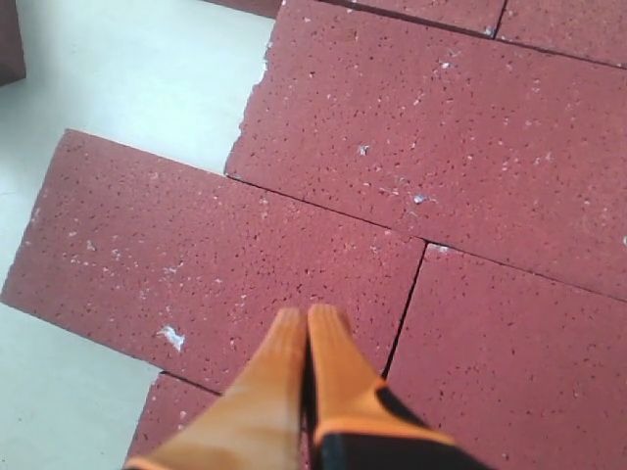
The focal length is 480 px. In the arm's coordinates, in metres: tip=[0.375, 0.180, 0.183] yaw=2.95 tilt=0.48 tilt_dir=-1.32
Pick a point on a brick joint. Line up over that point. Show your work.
Brick joint: pixel (409, 301)
Going straight down, the gripper lands at: (365, 292)
Offset right in the image ≈ 0.023 m
Offset up in the image ≈ -0.004 m
Image right, in the arm's axes = (cos(yaw), sin(yaw)) = (cos(2.95), sin(2.95)) = (-0.982, 0.190)
Image up, in the arm's axes = (-sin(yaw), cos(yaw)) = (-0.190, -0.982)
Move = offset right · image right + offset up · image up = 0.023 · (-0.982, 0.190) + (-0.004) · (-0.190, -0.982) = (-0.022, 0.008) m
New position = tip + move = (0.375, 0.180) + (-0.022, 0.008) = (0.353, 0.188) m
Length of the move = √((-0.022)² + 0.008²) = 0.023 m
Lined up before moving (within 0.02 m)? 0.023 ≥ 0.02, so no
